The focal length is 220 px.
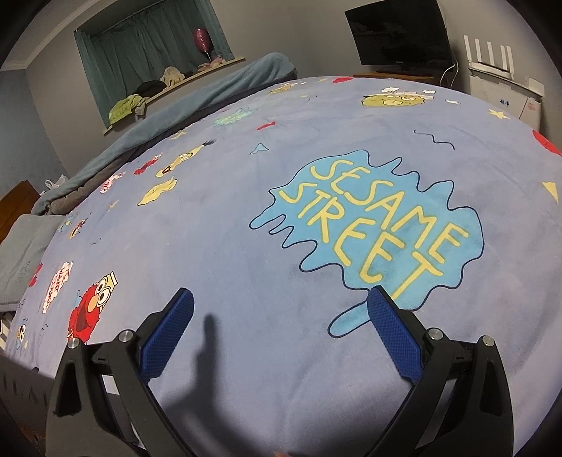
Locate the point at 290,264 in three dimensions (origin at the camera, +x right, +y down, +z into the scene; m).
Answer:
(0.008, 0.021, 0.132)

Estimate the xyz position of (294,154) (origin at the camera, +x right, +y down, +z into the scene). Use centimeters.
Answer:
(1.8, -8.7, 23.6)

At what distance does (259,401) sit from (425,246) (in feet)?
0.403

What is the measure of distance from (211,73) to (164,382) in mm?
2333

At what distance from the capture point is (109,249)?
0.256 metres

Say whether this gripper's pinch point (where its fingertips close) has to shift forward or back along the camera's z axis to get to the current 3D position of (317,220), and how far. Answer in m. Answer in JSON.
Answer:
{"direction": "forward", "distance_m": 0.020}

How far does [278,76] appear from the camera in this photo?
89.1 cm

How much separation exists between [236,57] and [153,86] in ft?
2.948

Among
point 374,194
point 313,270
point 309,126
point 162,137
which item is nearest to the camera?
point 313,270

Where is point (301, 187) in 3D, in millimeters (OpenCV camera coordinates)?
(20, -37, 182)

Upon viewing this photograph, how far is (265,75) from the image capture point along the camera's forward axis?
2.873 ft

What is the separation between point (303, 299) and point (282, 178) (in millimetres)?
126

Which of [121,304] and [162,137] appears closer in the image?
[121,304]

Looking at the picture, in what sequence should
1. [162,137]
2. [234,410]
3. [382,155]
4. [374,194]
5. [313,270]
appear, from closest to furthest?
1. [234,410]
2. [313,270]
3. [374,194]
4. [382,155]
5. [162,137]

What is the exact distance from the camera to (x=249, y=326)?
0.110m

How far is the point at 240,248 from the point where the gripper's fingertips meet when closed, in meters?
0.046

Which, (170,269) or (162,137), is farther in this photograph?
(162,137)

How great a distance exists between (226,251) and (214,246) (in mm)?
16

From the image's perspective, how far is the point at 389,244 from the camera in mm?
117

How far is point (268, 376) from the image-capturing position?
0.086m

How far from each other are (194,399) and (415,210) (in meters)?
0.178

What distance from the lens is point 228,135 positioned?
42.1 centimetres

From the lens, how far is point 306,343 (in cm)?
9.4

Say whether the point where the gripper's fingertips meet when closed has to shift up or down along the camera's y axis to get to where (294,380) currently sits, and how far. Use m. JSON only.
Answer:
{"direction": "down", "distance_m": 0.032}

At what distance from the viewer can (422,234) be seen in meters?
0.113

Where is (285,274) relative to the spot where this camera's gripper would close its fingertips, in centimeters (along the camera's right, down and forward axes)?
(0.3, -1.0, -0.1)

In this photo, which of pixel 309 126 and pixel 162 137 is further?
pixel 162 137
